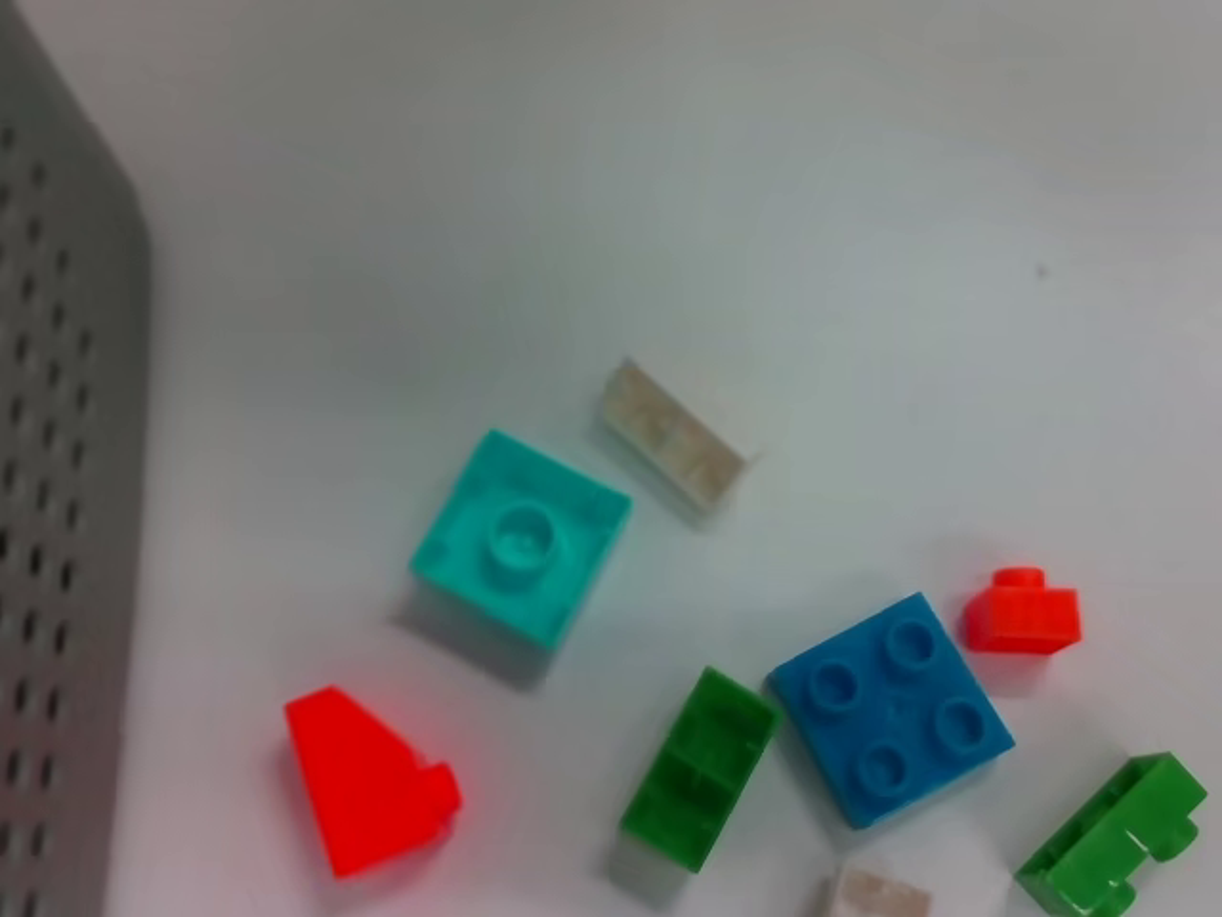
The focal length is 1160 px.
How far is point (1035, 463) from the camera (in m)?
0.230
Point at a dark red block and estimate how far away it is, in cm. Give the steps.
Location: (379, 803)
Opposite edges: (352, 699), (402, 850)
Size in pixels = sqrt((402 - 352)**2 + (850 - 699)**2) = 159 px
True size ~ 2.7 cm
Depth = focal length * true size / size in pixels = 1160 * 2.7 / 159 = 19.7 cm
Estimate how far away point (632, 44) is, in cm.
25.8
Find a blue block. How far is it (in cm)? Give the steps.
Location: (884, 702)
Opposite edges: (846, 631), (935, 789)
Size in pixels = sqrt((935 - 846)**2 + (789 - 631)**2) = 181 px
True size ~ 3.0 cm
Depth = focal length * true size / size in pixels = 1160 * 3.0 / 181 = 19.2 cm
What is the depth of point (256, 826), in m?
0.213
